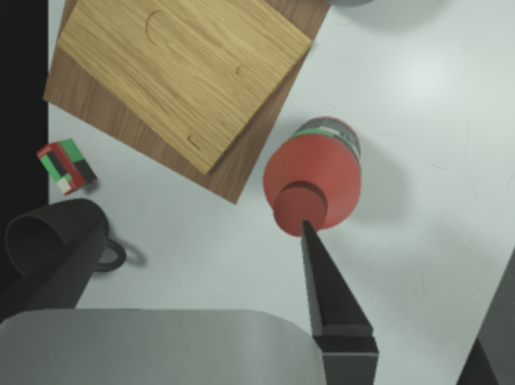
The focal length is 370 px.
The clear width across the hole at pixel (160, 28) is 3cm.
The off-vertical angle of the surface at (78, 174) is 1 degree.
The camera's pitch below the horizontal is 66 degrees.
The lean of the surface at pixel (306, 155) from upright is 31 degrees.
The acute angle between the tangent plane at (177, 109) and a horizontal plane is 0 degrees.
